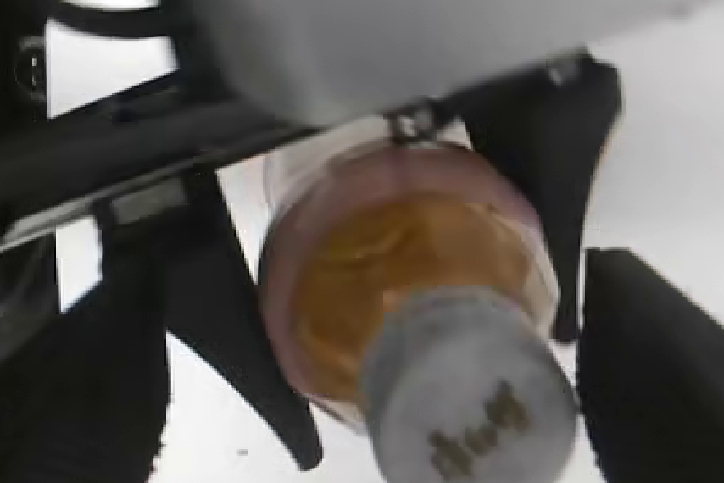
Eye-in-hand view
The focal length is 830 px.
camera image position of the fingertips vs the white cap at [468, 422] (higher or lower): higher
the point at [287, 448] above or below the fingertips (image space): below
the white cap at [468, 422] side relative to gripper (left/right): right
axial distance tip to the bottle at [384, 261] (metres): 0.02
